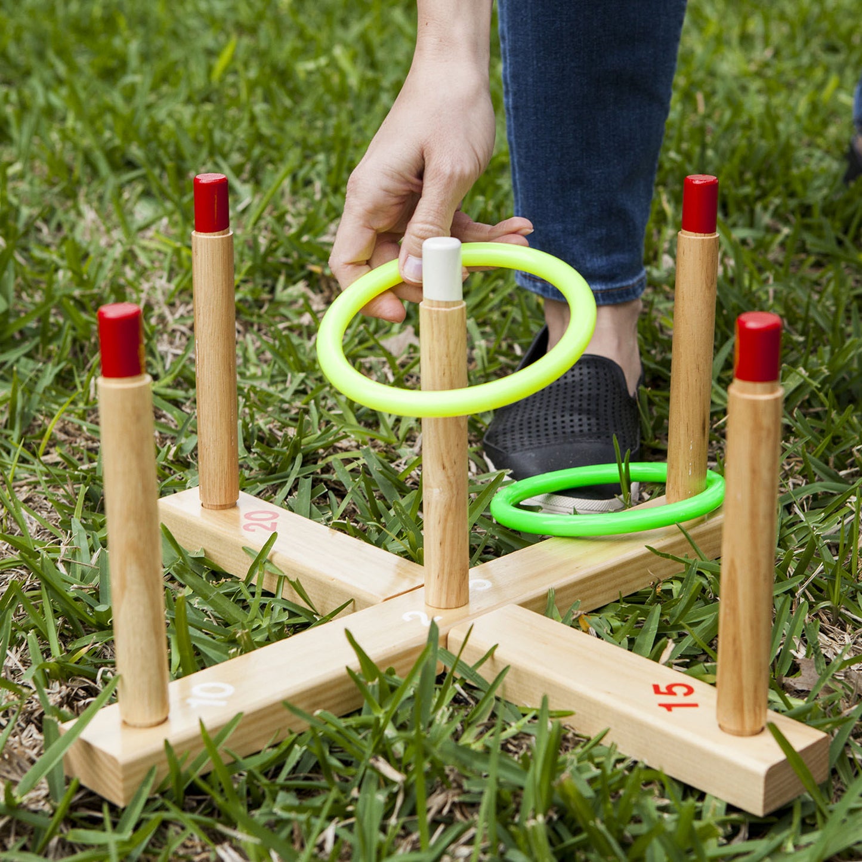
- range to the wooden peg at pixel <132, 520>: 80.4 centimetres
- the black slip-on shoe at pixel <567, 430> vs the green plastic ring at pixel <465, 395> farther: The black slip-on shoe
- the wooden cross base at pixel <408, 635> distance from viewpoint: 91.5 centimetres
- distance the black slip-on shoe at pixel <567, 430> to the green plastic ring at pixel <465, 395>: 27.4 centimetres
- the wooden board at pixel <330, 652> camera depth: 89.8 centimetres
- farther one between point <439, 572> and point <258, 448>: Point <258, 448>
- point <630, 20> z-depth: 110.5 centimetres
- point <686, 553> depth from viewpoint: 102.4 centimetres
